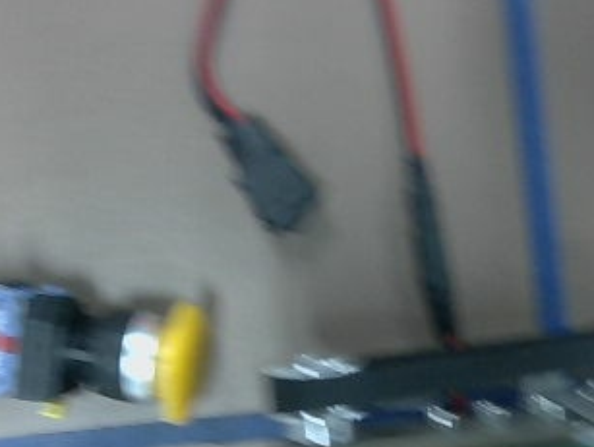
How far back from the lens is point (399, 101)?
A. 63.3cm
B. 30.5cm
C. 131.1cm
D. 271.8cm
B.
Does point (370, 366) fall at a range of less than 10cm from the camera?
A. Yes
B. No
B.
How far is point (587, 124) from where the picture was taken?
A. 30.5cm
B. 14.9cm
A.
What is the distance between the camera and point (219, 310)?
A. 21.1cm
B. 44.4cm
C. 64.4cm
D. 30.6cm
D.
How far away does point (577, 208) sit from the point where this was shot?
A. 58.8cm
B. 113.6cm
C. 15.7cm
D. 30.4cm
D.
